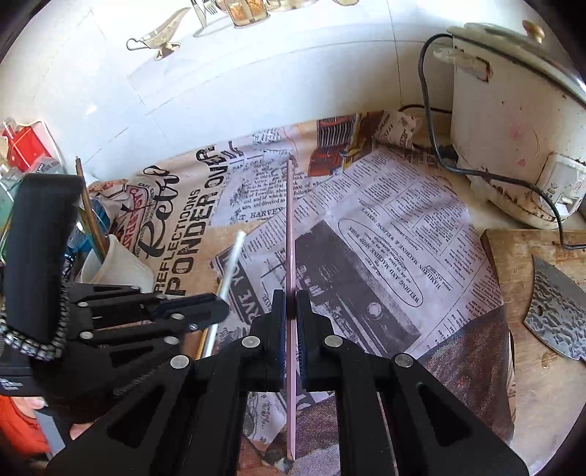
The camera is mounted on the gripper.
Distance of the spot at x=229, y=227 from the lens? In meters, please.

0.314

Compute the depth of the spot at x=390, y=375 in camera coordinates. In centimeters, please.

6.2

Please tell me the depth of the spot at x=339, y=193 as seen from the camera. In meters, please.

0.289

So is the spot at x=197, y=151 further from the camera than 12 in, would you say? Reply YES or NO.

YES

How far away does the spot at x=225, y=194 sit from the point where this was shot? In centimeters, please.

36.2

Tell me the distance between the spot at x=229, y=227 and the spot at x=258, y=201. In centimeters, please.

5.7

